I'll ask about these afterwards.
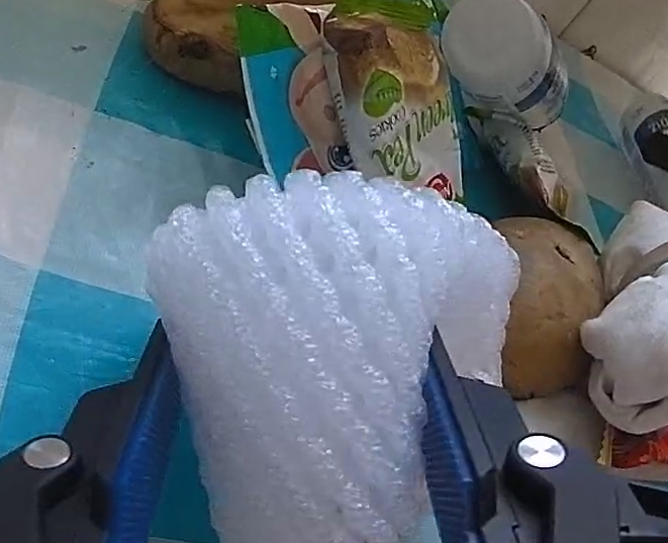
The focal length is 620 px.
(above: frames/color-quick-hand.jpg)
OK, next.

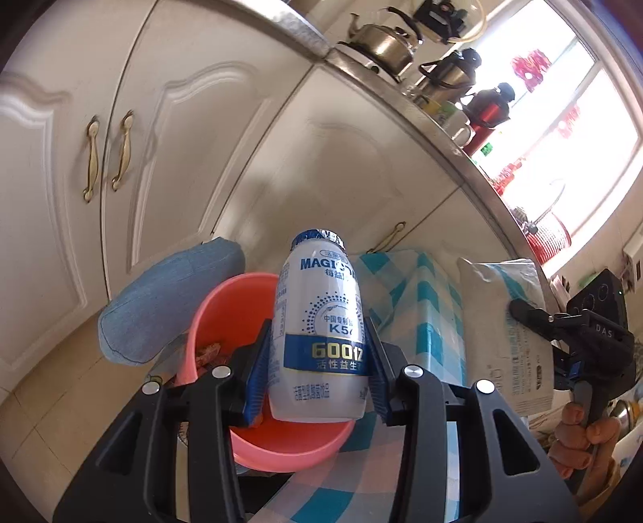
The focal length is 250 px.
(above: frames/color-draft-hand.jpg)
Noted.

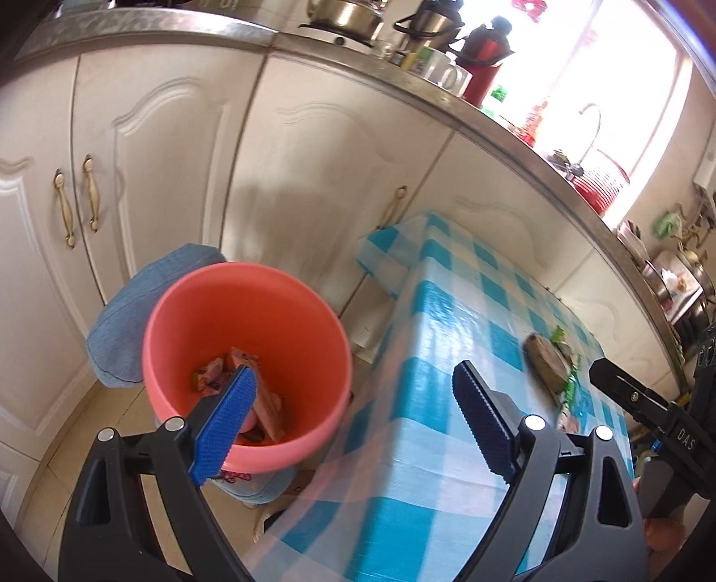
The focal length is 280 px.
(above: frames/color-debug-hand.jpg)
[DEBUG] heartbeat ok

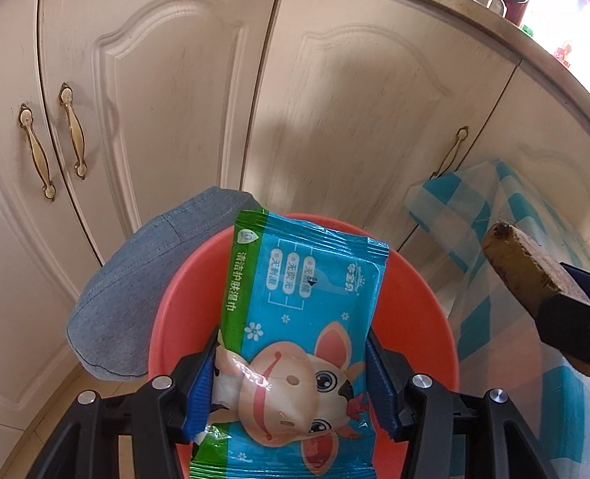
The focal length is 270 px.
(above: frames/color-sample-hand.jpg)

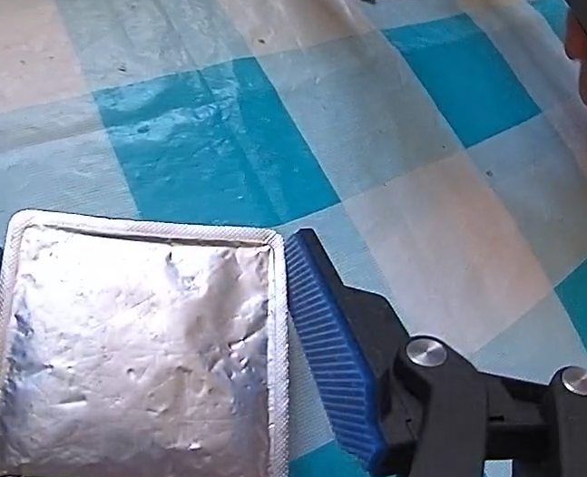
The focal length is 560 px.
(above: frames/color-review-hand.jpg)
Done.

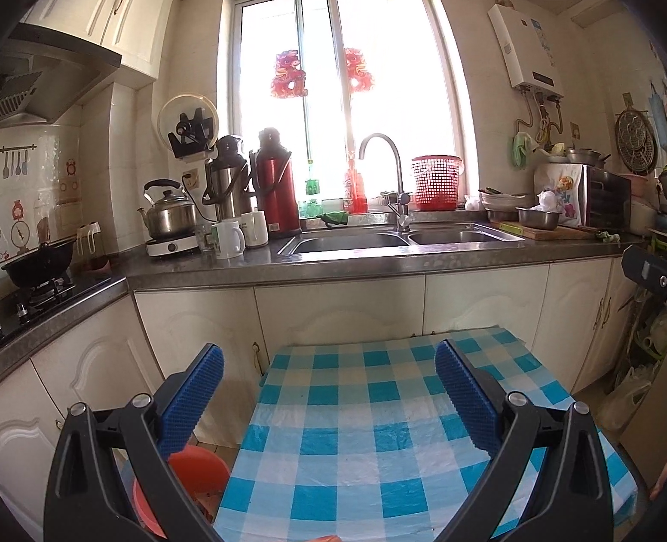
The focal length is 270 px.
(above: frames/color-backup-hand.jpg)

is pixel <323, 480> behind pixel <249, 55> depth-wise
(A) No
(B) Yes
(A)
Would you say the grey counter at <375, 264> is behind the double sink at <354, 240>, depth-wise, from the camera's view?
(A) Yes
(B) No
(B)
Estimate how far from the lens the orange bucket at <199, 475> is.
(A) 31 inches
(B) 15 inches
(B)
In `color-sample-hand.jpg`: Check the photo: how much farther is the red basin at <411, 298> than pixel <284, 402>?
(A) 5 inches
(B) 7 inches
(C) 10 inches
(A)
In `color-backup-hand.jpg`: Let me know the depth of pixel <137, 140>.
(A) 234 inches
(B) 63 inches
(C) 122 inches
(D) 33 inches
(D)
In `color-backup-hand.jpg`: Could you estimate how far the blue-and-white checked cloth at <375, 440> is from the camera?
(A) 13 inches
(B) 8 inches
(A)
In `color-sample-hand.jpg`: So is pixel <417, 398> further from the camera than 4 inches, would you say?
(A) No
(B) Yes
(A)
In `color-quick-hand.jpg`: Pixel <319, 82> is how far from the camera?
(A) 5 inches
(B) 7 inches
(B)
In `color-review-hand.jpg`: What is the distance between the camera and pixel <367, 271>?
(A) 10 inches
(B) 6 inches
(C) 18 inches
(B)
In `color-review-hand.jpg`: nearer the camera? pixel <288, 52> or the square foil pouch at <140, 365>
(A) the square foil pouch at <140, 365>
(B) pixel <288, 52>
(A)
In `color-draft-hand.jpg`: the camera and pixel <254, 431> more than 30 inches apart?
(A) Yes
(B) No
(B)
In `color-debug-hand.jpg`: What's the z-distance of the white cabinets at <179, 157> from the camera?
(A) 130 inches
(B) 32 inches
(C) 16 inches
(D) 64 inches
(C)
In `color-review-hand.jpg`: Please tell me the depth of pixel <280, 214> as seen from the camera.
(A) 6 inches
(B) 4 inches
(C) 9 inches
(A)
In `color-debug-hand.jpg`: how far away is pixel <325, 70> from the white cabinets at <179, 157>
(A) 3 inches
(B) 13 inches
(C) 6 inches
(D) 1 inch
(B)
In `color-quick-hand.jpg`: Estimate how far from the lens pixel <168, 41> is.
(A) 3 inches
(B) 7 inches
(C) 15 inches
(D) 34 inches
(B)
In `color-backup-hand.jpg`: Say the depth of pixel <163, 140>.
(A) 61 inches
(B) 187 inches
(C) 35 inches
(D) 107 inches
(C)
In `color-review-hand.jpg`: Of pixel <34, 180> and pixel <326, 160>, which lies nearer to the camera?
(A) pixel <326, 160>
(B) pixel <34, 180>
(B)
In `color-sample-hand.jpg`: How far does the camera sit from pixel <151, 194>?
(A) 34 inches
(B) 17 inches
(B)
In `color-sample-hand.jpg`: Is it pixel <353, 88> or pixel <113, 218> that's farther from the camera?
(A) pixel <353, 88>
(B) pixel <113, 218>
(A)
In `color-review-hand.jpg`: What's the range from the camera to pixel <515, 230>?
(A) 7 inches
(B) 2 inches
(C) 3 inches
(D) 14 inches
(A)
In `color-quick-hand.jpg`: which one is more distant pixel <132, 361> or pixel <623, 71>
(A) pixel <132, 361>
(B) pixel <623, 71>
(B)
